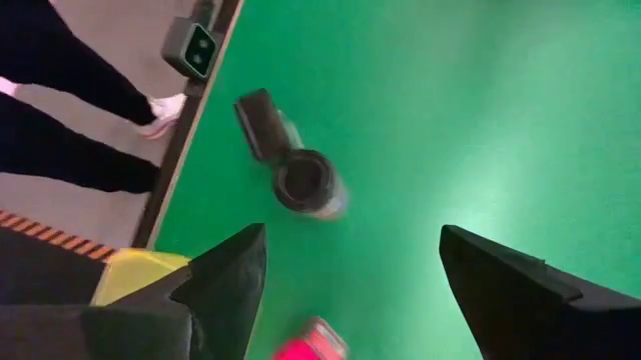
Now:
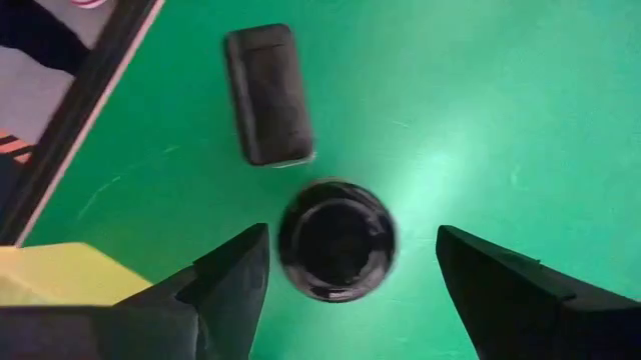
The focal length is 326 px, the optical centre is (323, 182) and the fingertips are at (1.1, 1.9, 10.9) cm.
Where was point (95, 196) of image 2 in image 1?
[182, 232]
